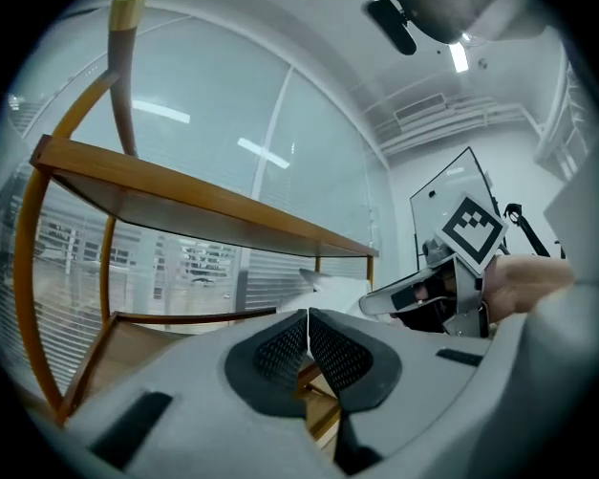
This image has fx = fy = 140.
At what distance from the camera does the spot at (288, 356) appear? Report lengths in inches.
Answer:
2.9
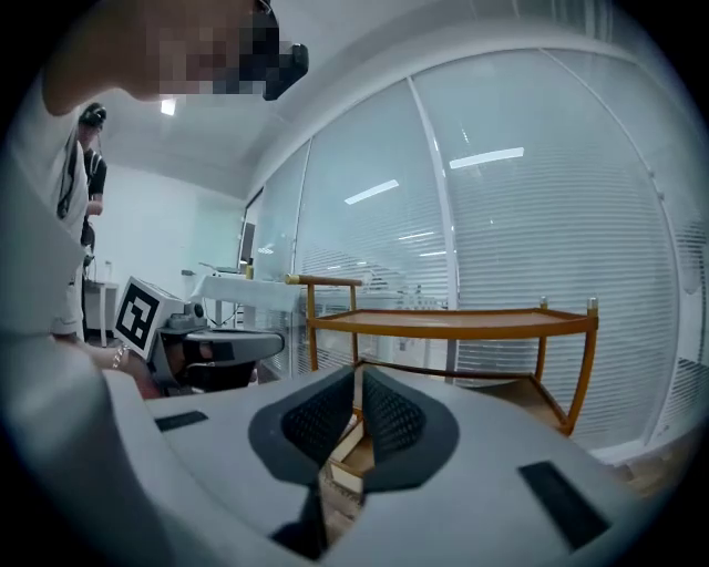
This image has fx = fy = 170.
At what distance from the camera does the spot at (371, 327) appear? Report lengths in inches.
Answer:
13.3
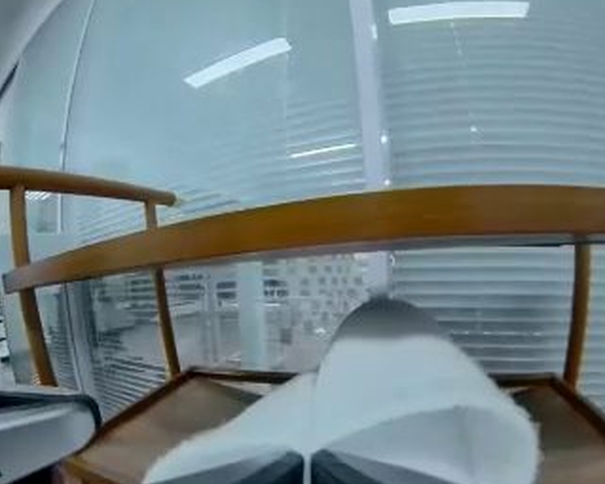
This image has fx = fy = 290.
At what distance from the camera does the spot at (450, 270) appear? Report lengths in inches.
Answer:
17.0
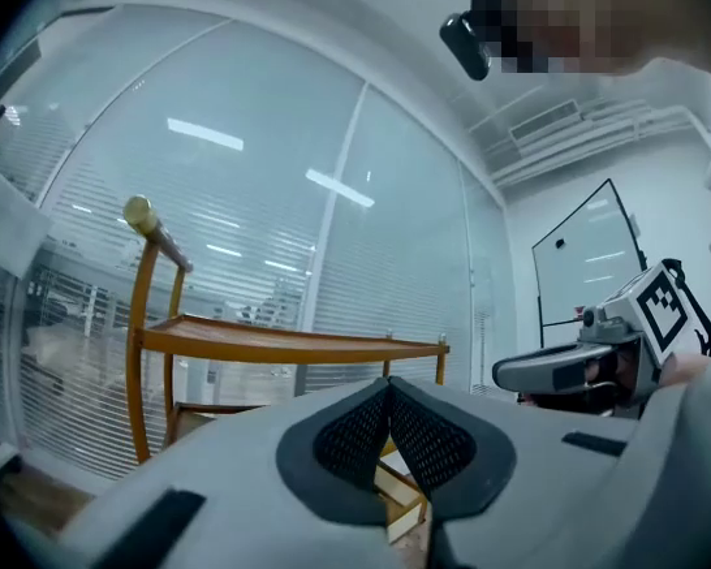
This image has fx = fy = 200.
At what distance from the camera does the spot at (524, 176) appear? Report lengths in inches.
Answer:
66.7
